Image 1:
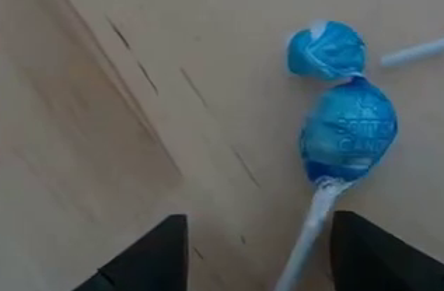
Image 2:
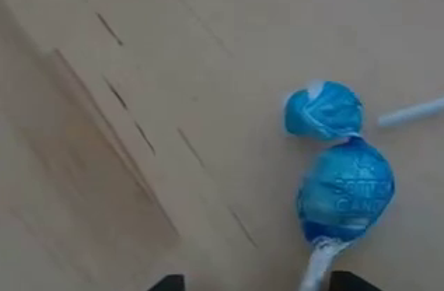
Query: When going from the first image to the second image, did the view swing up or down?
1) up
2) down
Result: 1) up
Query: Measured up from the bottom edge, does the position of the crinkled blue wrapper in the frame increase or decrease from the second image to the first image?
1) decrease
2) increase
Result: 2) increase
